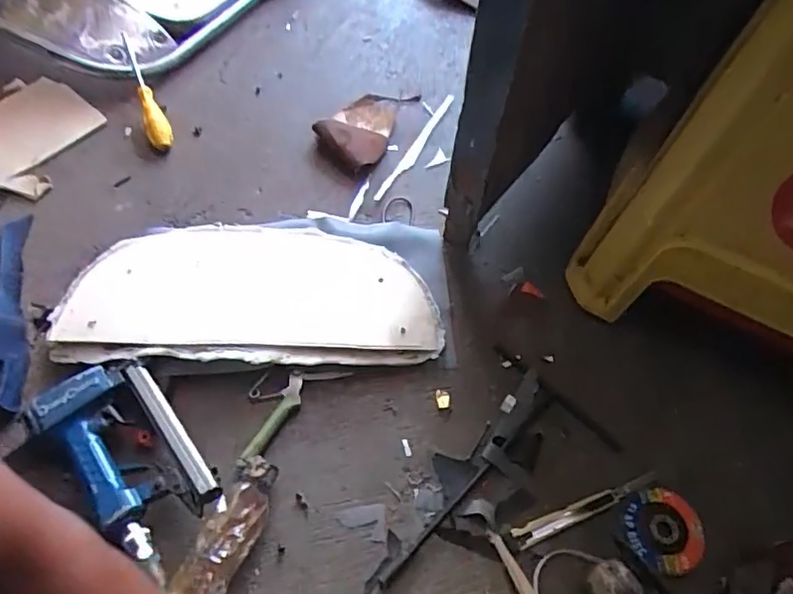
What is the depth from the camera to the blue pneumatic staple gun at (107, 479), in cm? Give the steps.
Edges: (35, 398), (150, 559)
Real size parallel to the image plane ≈ 20.5 cm
Size in the image = √((150 − 35)² + (559 − 398)²) = 198 px
Focal length ≈ 560 px
Depth = focal length × real size / size in the image = 560 × 20.5 / 198 = 58.0 cm
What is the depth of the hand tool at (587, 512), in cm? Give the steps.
Edges: (507, 539), (655, 477)
Real size parallel to the image plane ≈ 17.1 cm
Size in the image = √((655 − 507)² + (539 − 477)²) = 160 px
Depth = focal length × real size / size in the image = 560 × 17.1 / 160 = 59.9 cm
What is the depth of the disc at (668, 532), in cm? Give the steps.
Edges: (663, 487), (663, 575)
Real size parallel to the image plane ≈ 9.1 cm
Size in the image = 575 − 487 = 88 px
Depth = focal length × real size / size in the image = 560 × 9.1 / 88 = 57.9 cm
